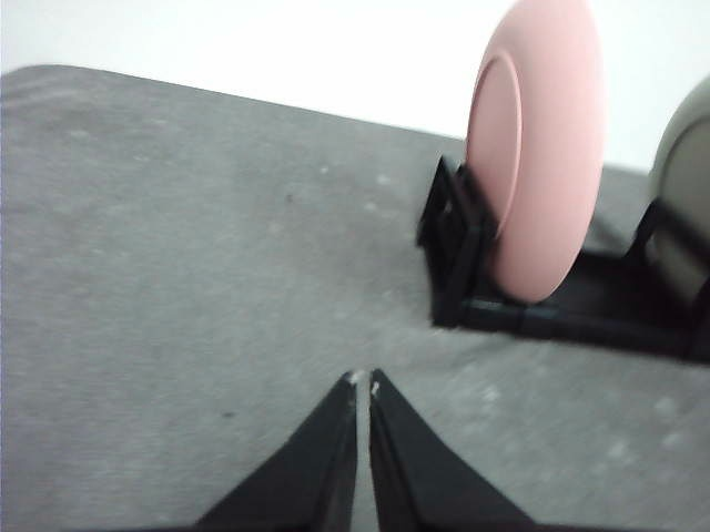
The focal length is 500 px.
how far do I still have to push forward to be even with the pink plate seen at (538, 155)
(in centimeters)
16.4 cm
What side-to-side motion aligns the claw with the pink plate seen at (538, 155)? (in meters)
Right by 0.091 m
